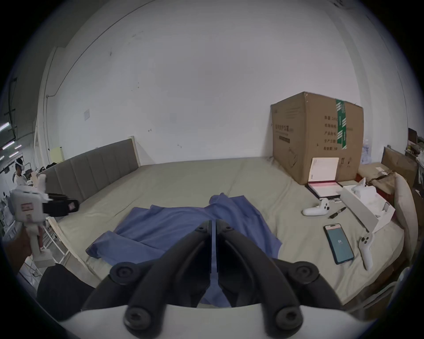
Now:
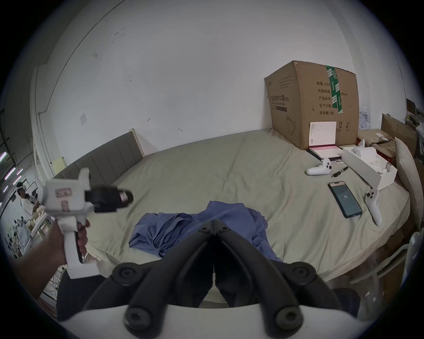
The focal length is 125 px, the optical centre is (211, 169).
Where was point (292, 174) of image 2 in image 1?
[287, 213]
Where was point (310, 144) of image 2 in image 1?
[310, 179]
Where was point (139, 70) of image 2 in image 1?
[148, 78]
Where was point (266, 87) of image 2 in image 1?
[271, 115]
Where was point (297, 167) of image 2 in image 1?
[294, 205]
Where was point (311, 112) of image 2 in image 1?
[315, 147]
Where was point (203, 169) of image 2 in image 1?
[197, 194]
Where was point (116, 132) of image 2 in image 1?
[116, 136]
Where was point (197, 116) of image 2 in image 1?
[198, 135]
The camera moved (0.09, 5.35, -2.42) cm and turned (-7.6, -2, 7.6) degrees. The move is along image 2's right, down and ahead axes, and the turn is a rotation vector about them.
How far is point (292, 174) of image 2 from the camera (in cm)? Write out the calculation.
In image 1: (287, 213)
Lens distortion: too large to triangulate
Depth by eye ≈ 43.8 cm
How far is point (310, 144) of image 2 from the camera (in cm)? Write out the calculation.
In image 1: (310, 179)
Lens distortion: too large to triangulate
Depth by eye ≈ 56.1 cm
